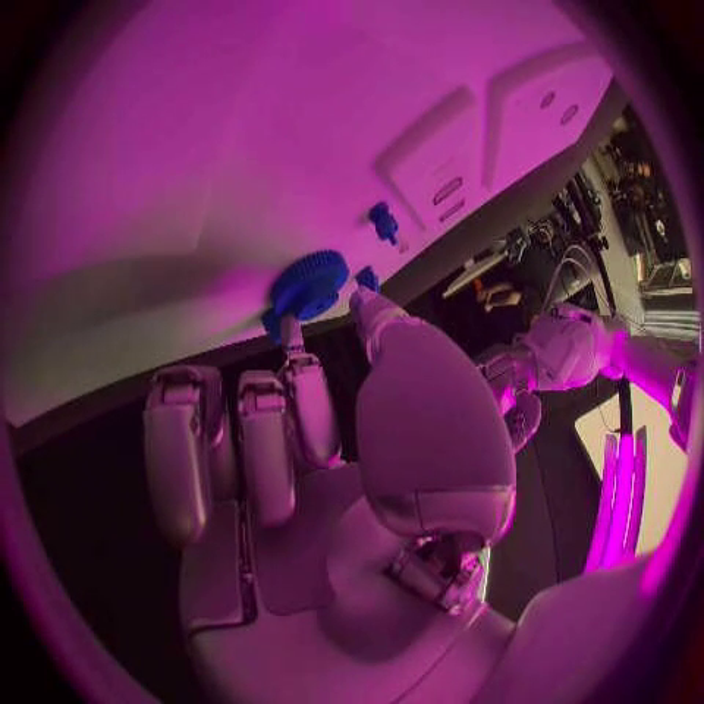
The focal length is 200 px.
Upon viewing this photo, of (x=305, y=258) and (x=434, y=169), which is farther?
(x=305, y=258)

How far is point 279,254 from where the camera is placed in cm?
10.2

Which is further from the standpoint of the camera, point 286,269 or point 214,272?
point 286,269

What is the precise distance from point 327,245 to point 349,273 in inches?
2.37

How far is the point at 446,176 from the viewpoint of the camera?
0.093 meters

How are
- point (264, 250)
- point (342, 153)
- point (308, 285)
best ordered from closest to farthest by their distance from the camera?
point (342, 153) < point (264, 250) < point (308, 285)

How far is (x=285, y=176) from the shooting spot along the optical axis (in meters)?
0.060

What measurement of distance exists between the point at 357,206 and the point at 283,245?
0.044m

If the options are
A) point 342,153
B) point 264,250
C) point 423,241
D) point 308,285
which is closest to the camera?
point 342,153

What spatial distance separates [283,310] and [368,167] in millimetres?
93

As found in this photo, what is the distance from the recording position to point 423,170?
0.082m

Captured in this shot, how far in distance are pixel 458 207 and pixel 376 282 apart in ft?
0.316

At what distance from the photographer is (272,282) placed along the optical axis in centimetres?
12.2

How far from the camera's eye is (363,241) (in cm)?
13.9

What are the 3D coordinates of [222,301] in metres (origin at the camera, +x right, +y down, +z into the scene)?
(-0.076, -0.025, 0.106)

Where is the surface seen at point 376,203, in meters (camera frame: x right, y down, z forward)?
(0.018, -0.070, 0.104)

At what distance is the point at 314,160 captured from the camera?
0.060 meters

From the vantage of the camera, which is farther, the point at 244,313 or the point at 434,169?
the point at 244,313

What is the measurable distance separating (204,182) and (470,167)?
0.474 ft

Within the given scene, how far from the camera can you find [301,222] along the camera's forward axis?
8.8cm

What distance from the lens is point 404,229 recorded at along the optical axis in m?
0.149

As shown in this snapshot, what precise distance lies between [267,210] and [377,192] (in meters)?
0.061

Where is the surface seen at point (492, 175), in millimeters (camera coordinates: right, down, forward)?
(120, -116, 111)
